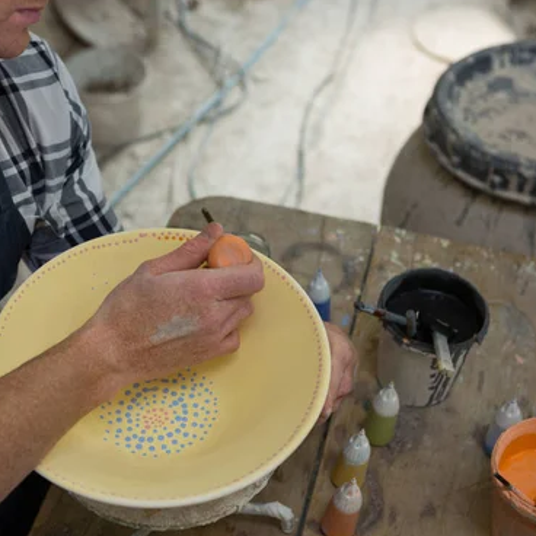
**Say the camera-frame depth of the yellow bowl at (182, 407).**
Depth: 1.23 m.

